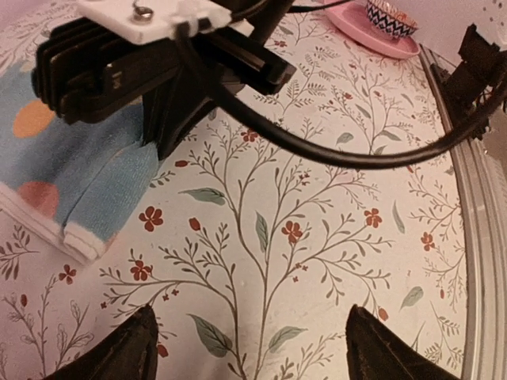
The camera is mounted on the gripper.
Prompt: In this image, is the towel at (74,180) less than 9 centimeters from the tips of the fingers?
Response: no

